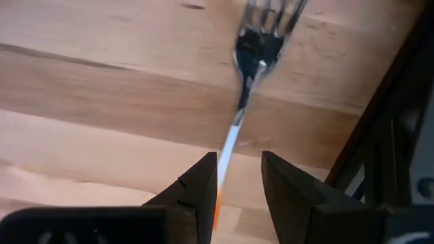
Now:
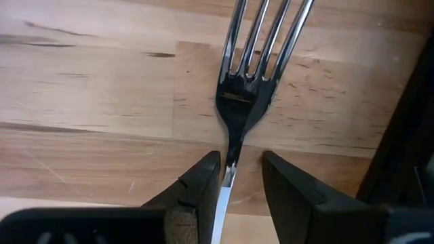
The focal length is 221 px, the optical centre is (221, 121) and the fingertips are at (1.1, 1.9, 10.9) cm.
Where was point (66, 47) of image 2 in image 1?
out of view
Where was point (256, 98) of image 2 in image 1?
[268, 52]
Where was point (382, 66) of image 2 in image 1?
[379, 33]
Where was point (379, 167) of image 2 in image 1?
[365, 124]
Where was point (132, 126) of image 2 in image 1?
[164, 68]
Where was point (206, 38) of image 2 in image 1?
out of view
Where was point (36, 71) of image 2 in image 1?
[93, 14]
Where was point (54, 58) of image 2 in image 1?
[108, 3]
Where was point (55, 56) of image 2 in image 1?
[110, 1]
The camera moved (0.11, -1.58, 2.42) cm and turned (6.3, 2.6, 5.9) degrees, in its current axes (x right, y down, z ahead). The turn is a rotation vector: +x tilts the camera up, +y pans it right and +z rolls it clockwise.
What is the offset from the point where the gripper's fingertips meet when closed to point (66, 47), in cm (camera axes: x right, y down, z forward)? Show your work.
Same point in image 1: out of view, so can't triangulate
Depth ≈ 9.1 cm
Right of the camera = (x - centre x) * depth / focal length = (66 - 221) * 9.1 / 221 = -6.4 cm
Down from the camera = (y - centre y) * depth / focal length = (47 - 121) * 9.1 / 221 = -3.0 cm
Offset = (right, down, depth) - fingertips = (-6.4, -3.0, 9.1) - (1.1, 1.9, 10.9) = (-7.5, -4.9, -1.8) cm
Between the fingers? no
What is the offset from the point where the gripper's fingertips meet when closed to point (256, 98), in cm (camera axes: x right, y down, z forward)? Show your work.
Same point in image 1: (268, 52)
Lens distortion: small
Without the rotation = (268, 52) rotated by (-6.3, -2.6, -5.9) degrees = (251, 75)
Disparity in y = 75 - 98 = -23 px
Pixels from centre = 75 - 121 = -46 px
Depth = (focal length * move down - pixels from centre * move ahead) / disparity = (221 * (-1.58) - (-46) * 2.42) / (-23) = (-349.18 - (-111.32)) / (-23) = -237.86 / (-23) = 10.3 cm
Right of the camera = (x - centre x) * depth / focal length = (256 - 221) * 10.3 / 221 = 1.6 cm
Down from the camera = (y - centre y) * depth / focal length = (98 - 121) * 10.3 / 221 = -1.1 cm
Offset = (right, down, depth) - fingertips = (1.6, -1.1, 10.3) - (1.1, 1.9, 10.9) = (0.5, -3.0, -0.6) cm
Between the fingers? no
